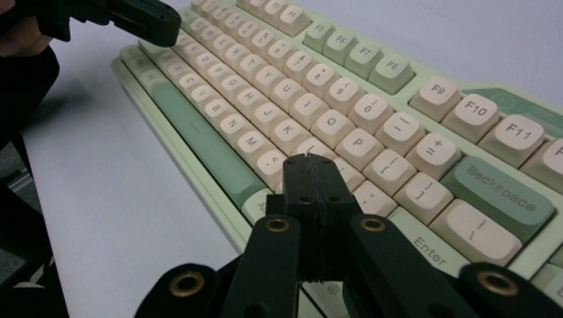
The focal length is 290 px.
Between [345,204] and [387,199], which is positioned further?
[387,199]

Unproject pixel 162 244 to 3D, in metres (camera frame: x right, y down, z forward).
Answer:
(-0.070, 0.051, 0.169)

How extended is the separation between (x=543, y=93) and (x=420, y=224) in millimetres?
130

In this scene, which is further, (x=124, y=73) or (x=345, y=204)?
(x=124, y=73)

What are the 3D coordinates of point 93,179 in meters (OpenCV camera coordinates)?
(-0.136, 0.015, 0.208)

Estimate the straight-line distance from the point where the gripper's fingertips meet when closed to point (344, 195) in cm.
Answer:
3.8

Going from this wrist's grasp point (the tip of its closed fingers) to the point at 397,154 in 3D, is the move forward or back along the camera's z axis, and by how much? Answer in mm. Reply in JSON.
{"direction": "forward", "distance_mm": 22}

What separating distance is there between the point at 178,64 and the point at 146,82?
0.027m

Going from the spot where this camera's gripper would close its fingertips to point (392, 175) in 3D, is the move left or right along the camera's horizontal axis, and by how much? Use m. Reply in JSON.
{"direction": "right", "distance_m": 0.041}

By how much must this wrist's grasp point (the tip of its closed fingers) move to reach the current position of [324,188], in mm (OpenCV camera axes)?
(3, 2, -33)

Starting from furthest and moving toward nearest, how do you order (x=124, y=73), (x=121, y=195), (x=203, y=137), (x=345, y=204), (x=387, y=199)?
(x=124, y=73), (x=121, y=195), (x=203, y=137), (x=387, y=199), (x=345, y=204)

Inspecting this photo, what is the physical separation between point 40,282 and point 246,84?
29.7 centimetres

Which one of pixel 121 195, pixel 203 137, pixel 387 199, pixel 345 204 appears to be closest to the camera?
pixel 345 204

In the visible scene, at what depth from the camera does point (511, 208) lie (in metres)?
0.110

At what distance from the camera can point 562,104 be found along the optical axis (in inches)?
6.48

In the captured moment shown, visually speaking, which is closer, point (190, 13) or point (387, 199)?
point (387, 199)

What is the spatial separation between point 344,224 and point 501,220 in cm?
8.0

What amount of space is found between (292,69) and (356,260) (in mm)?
140

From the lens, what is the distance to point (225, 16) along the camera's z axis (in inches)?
8.90

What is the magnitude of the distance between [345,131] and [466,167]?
5.6 centimetres

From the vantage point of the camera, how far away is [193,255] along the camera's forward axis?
0.162 meters

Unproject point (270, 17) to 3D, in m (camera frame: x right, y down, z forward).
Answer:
(-0.008, -0.104, 0.212)

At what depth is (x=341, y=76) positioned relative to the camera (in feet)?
0.560

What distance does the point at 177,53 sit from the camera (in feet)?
0.746

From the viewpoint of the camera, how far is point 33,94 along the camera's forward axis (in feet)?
0.774

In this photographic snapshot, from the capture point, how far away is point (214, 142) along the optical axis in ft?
0.545

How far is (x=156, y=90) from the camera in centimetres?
20.4
